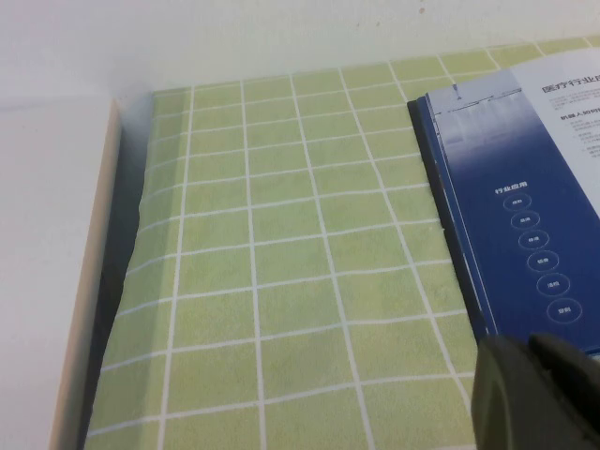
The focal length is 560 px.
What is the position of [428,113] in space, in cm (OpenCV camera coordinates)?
(11.6, -10.4, 49.7)

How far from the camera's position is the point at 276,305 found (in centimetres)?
35.0

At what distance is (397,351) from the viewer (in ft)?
1.03

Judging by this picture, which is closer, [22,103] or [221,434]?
[221,434]

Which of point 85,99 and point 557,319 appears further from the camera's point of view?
point 85,99

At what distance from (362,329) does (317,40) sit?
0.37 metres

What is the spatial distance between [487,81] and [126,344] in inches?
14.55

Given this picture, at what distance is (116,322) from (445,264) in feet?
0.69

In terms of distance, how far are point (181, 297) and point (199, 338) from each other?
1.54 inches

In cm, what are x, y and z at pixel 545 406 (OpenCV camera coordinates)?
(3.6, 2.5, 8.3)

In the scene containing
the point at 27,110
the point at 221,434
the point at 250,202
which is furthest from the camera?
the point at 27,110

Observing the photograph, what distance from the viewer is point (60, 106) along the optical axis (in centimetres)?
59.8

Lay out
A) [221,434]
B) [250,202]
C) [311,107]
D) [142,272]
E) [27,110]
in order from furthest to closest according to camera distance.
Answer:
1. [27,110]
2. [311,107]
3. [250,202]
4. [142,272]
5. [221,434]

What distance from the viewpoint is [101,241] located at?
0.45m

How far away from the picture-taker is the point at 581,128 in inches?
16.33

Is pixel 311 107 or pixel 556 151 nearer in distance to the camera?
pixel 556 151

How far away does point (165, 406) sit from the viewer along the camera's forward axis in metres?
0.30

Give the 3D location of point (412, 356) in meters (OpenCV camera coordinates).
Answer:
(0.063, 0.068, 0.311)

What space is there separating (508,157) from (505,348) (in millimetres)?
346

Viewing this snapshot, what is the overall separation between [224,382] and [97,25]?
0.41 meters

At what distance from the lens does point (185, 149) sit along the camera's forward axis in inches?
19.95

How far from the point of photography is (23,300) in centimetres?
37.8

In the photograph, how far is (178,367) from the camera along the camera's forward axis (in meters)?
0.32
